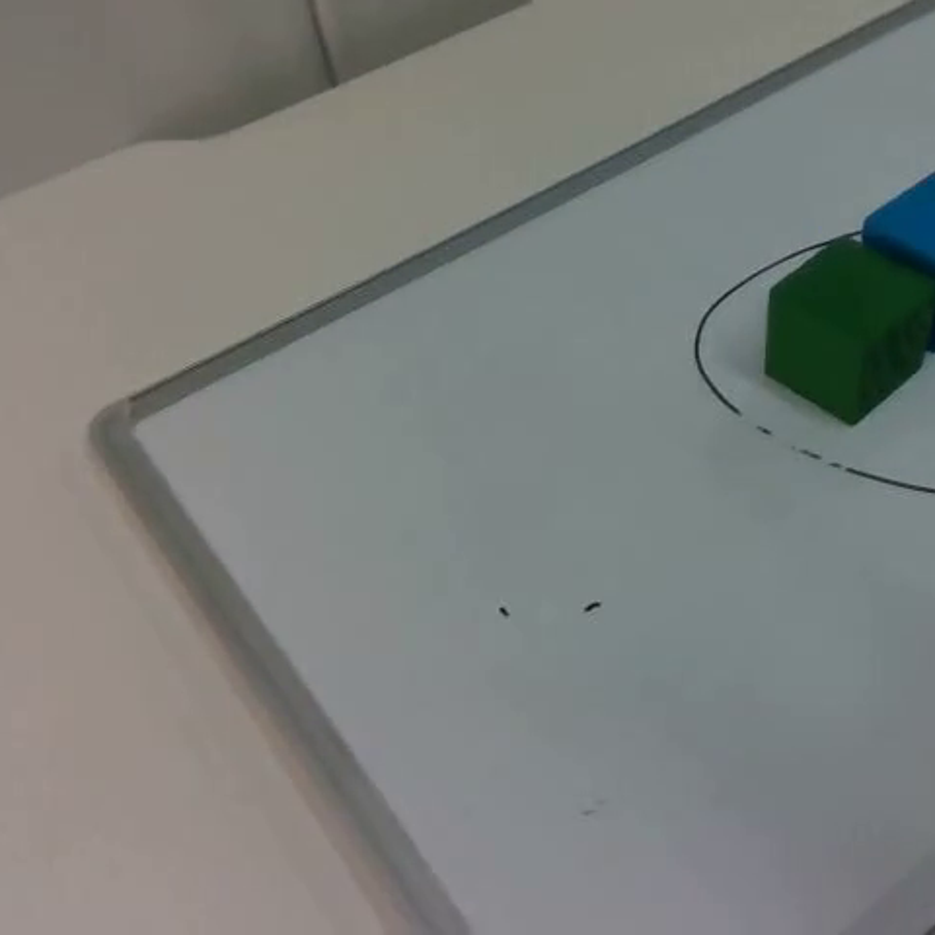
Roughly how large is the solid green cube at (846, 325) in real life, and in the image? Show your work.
Physical size ≈ 6.6 cm
Opposite edges: (809, 400), (882, 255)
Apparent size = √((882 - 809)² + (400 - 255)²) = 162 px
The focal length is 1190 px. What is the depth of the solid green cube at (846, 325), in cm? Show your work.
Depth = focal length · physical size / apparent size = 1190 · 6.6 / 162 = 48.5 cm
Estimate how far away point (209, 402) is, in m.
0.548
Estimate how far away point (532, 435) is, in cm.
51.9
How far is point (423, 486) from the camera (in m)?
0.505
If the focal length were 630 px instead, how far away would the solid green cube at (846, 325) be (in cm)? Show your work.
Depth = focal length · physical size / apparent size = 630 · 6.6 / 162 = 25.7 cm
